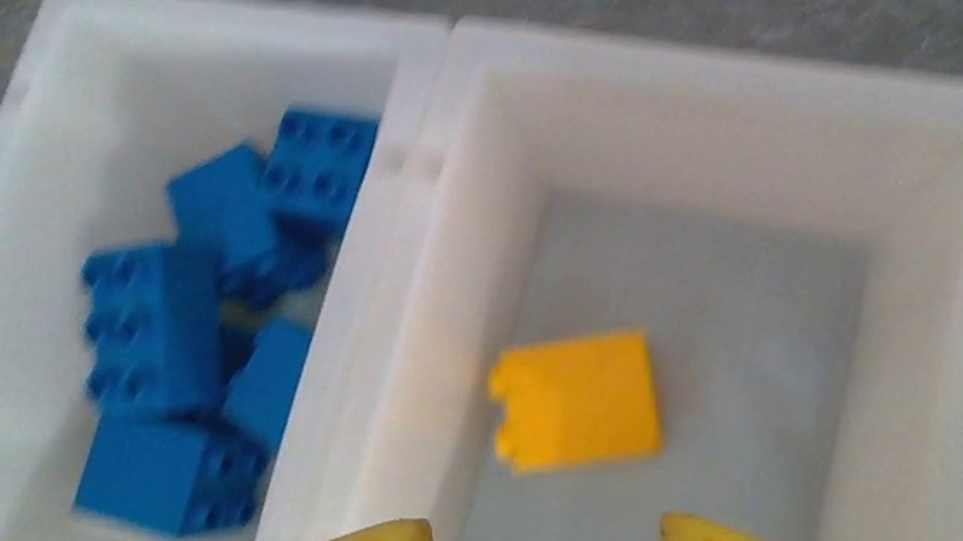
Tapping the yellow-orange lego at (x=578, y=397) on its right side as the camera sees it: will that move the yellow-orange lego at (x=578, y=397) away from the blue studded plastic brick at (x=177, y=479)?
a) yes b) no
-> b)
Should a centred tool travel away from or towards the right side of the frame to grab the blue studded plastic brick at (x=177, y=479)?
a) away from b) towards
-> a)
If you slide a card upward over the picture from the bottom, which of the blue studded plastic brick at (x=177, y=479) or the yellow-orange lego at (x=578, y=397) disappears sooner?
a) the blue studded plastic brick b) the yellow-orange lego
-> a)
